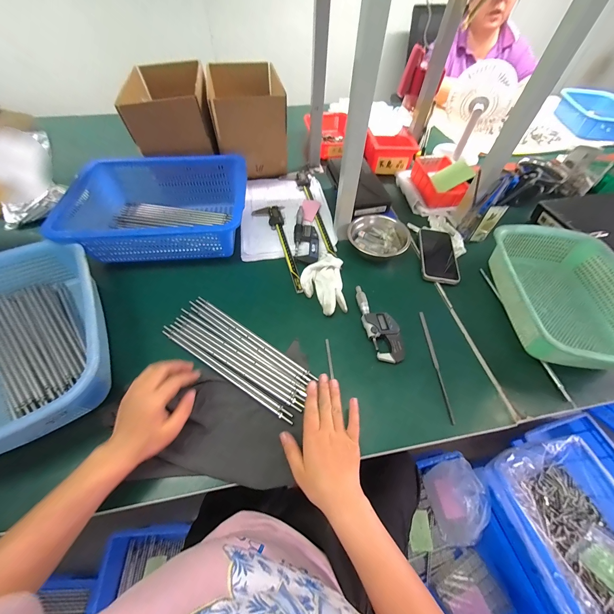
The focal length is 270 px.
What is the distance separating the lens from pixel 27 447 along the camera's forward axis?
353 mm

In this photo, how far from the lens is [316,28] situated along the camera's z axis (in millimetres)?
552

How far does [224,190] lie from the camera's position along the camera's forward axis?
2.185ft

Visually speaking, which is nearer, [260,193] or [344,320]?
[344,320]

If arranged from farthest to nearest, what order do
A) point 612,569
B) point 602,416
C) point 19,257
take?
1. point 602,416
2. point 612,569
3. point 19,257

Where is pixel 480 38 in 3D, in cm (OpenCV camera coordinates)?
(63.4, -98.4, 98.9)

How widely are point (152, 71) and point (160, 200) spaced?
0.38m

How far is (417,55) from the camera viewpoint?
0.65 meters

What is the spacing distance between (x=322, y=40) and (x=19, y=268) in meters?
0.73

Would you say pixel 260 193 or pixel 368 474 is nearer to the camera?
pixel 368 474

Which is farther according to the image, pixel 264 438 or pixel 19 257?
pixel 19 257

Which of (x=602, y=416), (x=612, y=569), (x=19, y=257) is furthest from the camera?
(x=602, y=416)

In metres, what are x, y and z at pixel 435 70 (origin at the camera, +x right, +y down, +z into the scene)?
(0.308, -0.568, 0.648)

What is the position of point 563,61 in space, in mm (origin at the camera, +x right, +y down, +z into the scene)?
(379, -363, 400)

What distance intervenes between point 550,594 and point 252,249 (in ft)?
3.43

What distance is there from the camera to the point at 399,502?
51.3cm

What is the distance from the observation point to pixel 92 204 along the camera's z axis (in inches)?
22.25

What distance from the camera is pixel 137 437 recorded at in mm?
312

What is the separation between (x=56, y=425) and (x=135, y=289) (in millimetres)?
250

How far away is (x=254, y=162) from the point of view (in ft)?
2.36

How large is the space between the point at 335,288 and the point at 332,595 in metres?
0.41

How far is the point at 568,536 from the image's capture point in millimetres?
688

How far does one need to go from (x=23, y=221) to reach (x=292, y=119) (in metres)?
0.72
